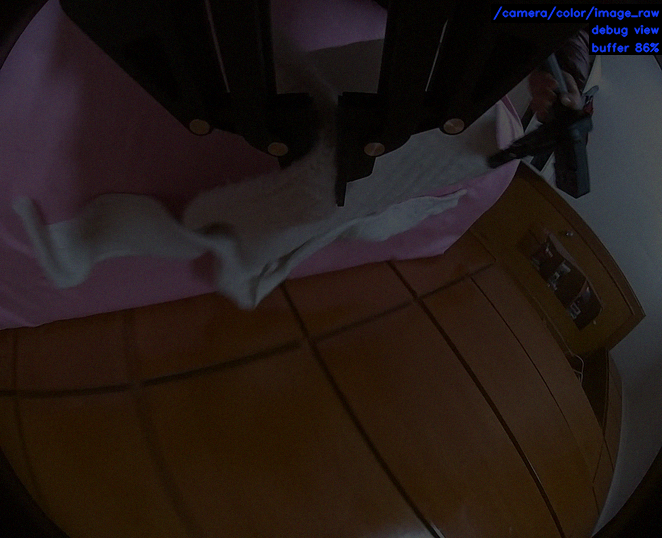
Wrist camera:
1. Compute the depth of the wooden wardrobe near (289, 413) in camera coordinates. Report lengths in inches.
Approximately 17.3 inches
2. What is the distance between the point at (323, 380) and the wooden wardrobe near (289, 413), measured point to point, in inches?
Approximately 4.5 inches
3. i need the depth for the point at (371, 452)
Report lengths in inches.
Approximately 16.5 inches
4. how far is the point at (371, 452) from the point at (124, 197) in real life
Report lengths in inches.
Approximately 25.0 inches
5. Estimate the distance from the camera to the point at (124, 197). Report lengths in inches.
Approximately 10.4 inches
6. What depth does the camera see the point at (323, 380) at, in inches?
Approximately 20.6 inches
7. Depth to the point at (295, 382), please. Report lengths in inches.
Approximately 19.8 inches
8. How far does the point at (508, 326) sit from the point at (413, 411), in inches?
Approximately 26.5 inches
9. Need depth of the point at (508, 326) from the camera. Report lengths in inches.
Approximately 34.6 inches
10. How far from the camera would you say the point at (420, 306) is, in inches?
Approximately 31.4 inches
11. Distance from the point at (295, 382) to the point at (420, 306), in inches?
Approximately 19.0 inches
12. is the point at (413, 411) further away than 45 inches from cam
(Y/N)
N
